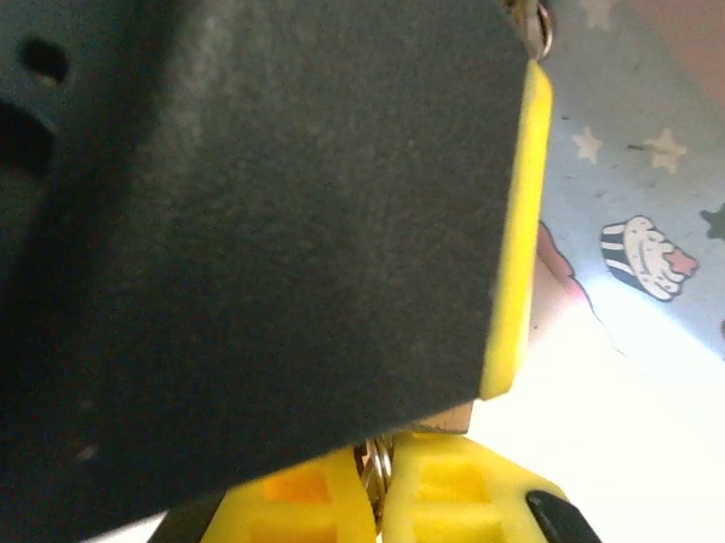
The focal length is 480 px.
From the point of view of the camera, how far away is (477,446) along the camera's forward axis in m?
0.075

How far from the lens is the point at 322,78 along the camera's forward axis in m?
0.030

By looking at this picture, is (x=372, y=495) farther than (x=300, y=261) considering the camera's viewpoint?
Yes

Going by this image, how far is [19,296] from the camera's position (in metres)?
0.025

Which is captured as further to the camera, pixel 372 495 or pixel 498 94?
pixel 372 495

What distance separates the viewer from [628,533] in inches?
3.90

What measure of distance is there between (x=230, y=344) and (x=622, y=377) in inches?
4.10

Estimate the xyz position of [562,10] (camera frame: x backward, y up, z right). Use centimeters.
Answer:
(-8.2, 4.6, 3.5)

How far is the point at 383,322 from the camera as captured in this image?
3.3cm

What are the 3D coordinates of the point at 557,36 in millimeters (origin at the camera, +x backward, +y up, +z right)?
(-85, 43, 36)

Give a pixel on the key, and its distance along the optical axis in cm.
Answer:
[375, 450], 7.4 cm

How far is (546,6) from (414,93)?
0.067m

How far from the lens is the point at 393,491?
6.3 cm

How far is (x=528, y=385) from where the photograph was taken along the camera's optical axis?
0.347ft

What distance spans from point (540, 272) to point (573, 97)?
4.3 centimetres

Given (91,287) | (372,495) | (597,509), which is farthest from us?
(597,509)

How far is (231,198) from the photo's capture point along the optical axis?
26 mm
